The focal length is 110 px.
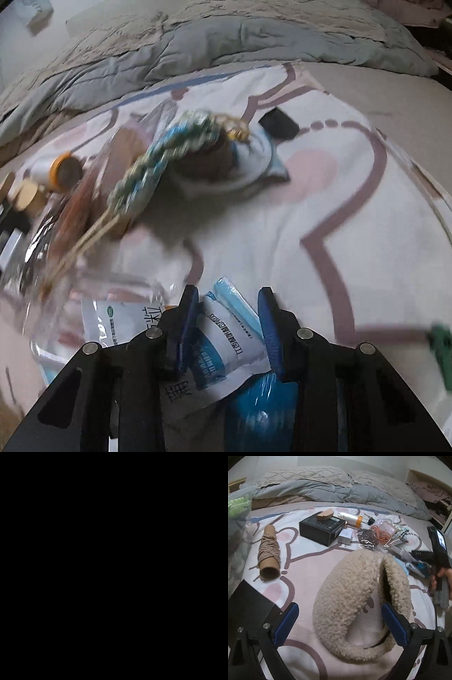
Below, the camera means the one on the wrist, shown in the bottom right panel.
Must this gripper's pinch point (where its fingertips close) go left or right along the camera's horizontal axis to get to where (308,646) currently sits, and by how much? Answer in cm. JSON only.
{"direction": "left", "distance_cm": 4.6}

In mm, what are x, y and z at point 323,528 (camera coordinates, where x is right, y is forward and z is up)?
(-40, 250, 100)

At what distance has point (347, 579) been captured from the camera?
10.6 centimetres

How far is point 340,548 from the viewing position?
0.274 meters

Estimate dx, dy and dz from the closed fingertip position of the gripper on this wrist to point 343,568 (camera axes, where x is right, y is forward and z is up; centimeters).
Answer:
(0.4, -1.0, 4.2)

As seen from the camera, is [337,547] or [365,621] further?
[337,547]

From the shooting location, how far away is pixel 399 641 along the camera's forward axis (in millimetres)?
60

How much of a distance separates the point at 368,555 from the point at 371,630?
0.405 feet

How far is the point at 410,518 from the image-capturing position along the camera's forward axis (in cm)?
66.6

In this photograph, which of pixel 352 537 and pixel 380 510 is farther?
pixel 380 510

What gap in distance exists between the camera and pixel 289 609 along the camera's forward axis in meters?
0.090

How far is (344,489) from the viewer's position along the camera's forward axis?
55.9 cm

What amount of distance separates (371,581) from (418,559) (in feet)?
0.747

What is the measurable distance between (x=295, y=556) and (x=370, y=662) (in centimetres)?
26.5

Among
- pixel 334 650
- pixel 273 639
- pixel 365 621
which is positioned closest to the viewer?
pixel 273 639

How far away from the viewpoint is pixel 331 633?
98mm

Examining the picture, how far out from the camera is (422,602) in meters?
0.194

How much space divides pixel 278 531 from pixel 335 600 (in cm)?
32.4

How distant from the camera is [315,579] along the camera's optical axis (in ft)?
0.663

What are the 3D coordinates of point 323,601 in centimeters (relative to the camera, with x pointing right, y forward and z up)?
(-1.8, 11.5, -3.8)

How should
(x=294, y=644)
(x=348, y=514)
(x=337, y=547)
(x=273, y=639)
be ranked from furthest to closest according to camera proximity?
(x=348, y=514), (x=337, y=547), (x=294, y=644), (x=273, y=639)

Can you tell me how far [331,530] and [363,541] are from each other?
101mm

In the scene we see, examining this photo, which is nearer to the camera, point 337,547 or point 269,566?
point 269,566

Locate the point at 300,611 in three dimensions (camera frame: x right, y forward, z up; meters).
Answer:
(-0.066, 0.157, -0.072)

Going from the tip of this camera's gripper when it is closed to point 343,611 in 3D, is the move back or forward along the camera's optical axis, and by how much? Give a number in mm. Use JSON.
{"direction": "back", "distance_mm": 32}

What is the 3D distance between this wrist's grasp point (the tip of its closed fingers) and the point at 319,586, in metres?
0.075

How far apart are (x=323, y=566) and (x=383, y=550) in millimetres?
187
